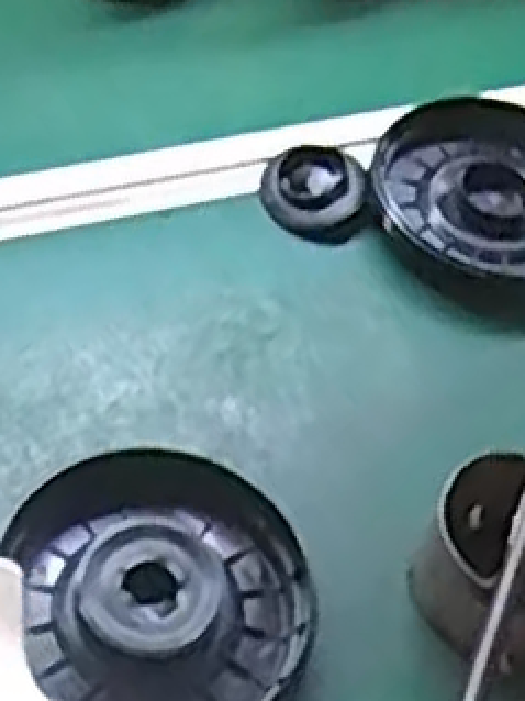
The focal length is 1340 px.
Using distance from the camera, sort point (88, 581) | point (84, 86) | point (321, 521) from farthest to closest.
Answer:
1. point (84, 86)
2. point (321, 521)
3. point (88, 581)

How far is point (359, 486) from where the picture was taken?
0.660 meters

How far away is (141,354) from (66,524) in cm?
10.4

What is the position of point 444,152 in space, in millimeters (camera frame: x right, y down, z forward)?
(104, -113, 773)

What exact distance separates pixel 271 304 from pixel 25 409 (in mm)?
145

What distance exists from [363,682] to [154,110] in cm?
38.8

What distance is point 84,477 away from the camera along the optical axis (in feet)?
1.987

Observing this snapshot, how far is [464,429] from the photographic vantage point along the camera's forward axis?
2.251 feet

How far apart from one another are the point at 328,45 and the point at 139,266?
252mm

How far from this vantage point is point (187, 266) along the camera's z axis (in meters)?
0.709

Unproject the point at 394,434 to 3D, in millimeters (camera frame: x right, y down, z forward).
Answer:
(65, 41, 679)

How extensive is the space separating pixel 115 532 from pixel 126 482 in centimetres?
2.7

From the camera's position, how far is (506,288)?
73.0cm

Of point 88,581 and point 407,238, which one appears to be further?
point 407,238

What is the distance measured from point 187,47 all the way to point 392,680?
0.425 m

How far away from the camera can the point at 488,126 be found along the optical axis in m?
0.792

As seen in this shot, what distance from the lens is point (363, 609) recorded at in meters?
0.625

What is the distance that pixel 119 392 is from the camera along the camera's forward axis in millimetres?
660

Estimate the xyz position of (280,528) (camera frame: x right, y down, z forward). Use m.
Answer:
(0.007, 0.078, 0.604)

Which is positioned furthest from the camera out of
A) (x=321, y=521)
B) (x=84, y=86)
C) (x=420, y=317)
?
(x=84, y=86)

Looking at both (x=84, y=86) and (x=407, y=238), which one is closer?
(x=407, y=238)

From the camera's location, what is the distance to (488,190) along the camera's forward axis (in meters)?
0.760

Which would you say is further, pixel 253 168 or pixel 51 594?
pixel 253 168
